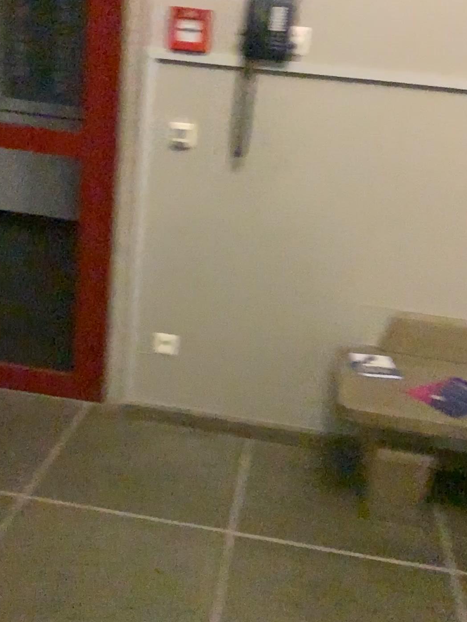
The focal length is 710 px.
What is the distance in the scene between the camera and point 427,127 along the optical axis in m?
2.41

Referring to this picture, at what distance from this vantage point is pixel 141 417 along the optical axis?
2.87m

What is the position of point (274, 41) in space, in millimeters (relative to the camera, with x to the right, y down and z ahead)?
(135, -888, 2324)

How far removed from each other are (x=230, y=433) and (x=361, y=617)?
988 millimetres

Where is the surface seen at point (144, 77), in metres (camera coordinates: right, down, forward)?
(-0.31, -0.81, 2.45)

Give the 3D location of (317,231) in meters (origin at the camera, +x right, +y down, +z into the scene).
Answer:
(0.30, -0.29, 2.57)

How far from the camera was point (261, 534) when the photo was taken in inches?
89.6

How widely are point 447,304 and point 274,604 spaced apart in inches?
48.6

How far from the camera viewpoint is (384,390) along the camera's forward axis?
2.30 m

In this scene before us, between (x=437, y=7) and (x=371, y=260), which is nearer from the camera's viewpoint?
(x=437, y=7)

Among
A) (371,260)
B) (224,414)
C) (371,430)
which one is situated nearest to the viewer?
(371,430)

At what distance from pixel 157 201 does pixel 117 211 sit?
0.51 feet

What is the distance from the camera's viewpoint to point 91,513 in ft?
7.44

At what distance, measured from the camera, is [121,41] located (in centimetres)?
243

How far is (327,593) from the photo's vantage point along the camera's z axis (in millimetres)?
2059

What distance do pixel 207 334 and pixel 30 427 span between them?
76cm

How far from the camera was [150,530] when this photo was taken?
7.30 ft

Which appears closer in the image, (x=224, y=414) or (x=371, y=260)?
(x=371, y=260)

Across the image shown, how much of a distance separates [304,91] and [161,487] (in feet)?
4.73

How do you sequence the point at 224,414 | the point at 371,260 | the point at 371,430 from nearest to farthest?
the point at 371,430
the point at 371,260
the point at 224,414

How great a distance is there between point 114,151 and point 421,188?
3.59ft

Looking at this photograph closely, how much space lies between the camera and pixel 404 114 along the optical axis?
2.40m
